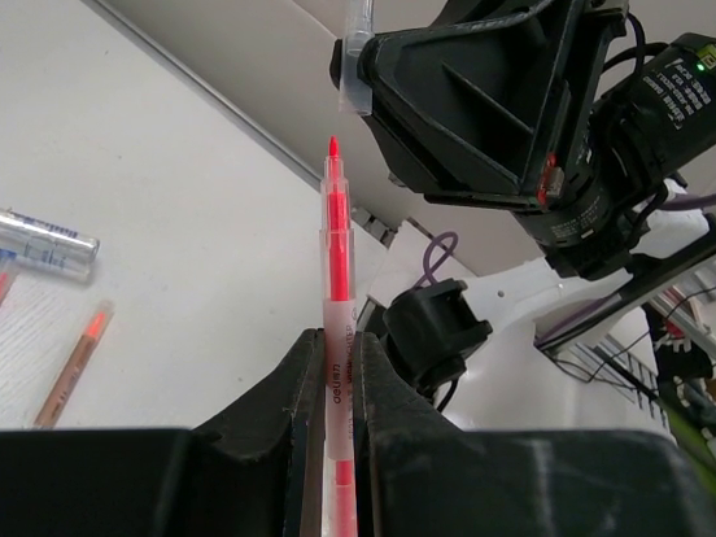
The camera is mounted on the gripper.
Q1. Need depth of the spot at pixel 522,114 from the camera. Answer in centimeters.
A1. 19.6 cm

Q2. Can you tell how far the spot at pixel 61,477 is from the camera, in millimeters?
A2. 32 mm

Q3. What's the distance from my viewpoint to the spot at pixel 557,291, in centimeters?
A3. 48.5 cm

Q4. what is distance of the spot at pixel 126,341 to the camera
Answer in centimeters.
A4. 41.8 cm

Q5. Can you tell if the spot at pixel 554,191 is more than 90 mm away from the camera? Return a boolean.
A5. True

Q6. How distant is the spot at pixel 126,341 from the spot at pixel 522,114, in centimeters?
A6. 35.8 cm

